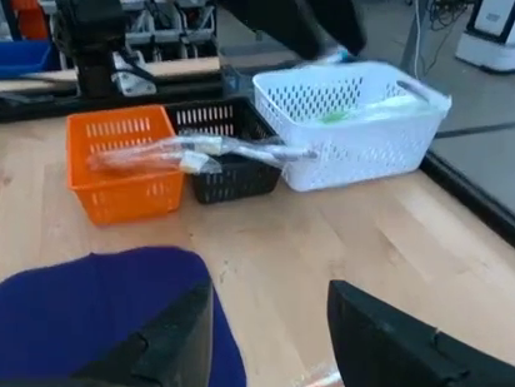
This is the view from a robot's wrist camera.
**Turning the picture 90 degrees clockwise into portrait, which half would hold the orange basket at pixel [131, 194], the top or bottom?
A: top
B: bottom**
A: top

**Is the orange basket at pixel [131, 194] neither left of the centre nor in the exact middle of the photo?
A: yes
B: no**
B: no

